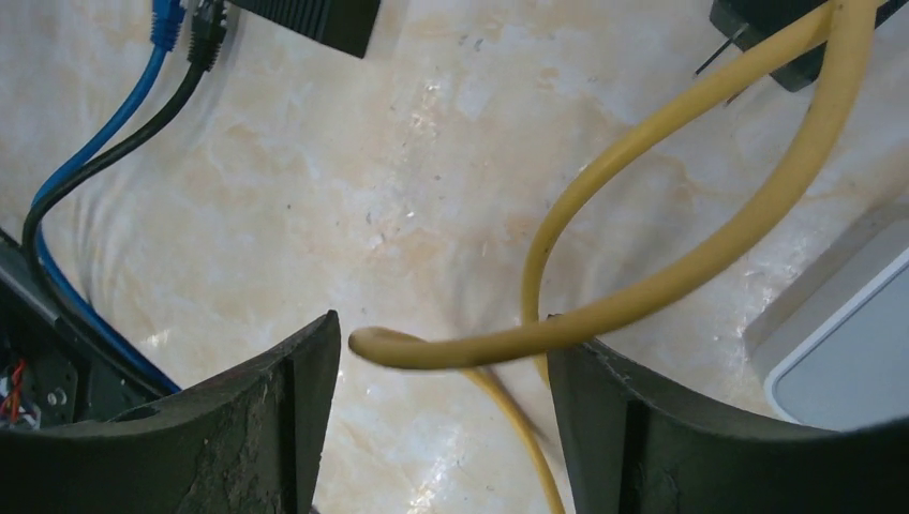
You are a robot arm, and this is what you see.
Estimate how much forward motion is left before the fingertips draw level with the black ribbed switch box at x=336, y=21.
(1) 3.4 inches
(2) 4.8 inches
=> (2) 4.8 inches
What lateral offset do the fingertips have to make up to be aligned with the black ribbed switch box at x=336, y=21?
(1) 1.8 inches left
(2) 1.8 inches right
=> (1) 1.8 inches left
